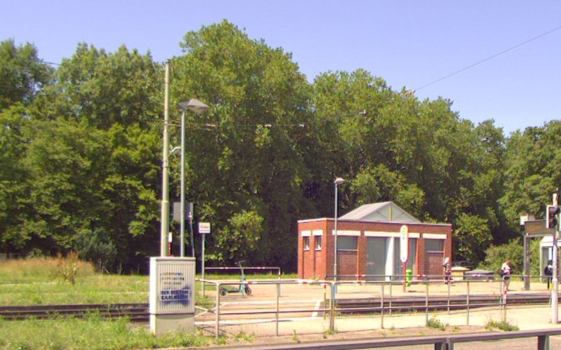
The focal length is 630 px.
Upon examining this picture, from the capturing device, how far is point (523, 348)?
1050cm

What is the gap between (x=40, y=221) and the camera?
4738 centimetres

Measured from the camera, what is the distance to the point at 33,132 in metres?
51.9

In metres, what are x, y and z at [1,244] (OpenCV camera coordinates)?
(-26.20, 6.42, 61.11)

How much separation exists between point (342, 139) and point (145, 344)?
59569 millimetres

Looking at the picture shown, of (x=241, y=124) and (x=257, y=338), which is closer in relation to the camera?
(x=257, y=338)

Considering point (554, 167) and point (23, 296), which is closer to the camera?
point (23, 296)

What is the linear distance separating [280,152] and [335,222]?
105 feet

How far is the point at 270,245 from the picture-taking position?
60.2 m

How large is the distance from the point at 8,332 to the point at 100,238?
40432mm

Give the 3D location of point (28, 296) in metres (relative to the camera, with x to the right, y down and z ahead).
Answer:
(-7.31, 3.42, 18.60)

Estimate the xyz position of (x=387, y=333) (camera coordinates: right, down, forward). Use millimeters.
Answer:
(2187, 3112, 12626)

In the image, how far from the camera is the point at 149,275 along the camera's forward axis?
11395 mm

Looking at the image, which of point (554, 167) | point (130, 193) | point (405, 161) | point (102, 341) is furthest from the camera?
point (405, 161)

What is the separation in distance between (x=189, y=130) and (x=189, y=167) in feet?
22.9

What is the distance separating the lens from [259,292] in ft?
74.1

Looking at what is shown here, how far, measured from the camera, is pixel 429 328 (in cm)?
1325

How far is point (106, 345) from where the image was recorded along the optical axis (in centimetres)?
1026

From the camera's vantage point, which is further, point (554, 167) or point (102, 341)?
point (554, 167)

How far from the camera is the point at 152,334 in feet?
35.7

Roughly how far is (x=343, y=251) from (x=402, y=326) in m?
19.9

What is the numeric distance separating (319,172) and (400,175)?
31.9ft

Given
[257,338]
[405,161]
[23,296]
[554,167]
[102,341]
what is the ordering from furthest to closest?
1. [405,161]
2. [554,167]
3. [23,296]
4. [257,338]
5. [102,341]
